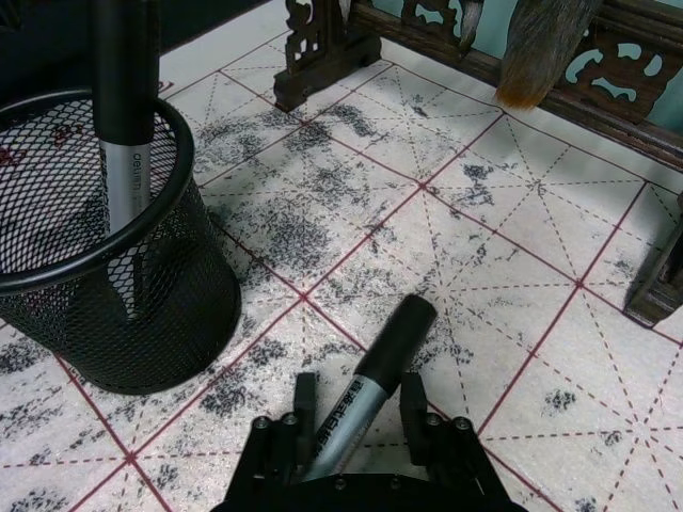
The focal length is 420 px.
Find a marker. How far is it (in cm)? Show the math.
Pixel: (387, 360)
Opposite edges: (350, 382), (384, 403)
Size in pixels = √((384 − 350)² + (403 − 382)²) = 40 px
Physical size ≈ 1.7 cm
Depth = focal length × physical size ÷ size in pixels = 420 × 1.7 ÷ 40 = 17.9 cm
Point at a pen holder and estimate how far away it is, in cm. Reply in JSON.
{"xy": [136, 306], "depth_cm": 13.9}
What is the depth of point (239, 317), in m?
0.206
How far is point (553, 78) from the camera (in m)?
0.188
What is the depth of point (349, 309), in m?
0.208
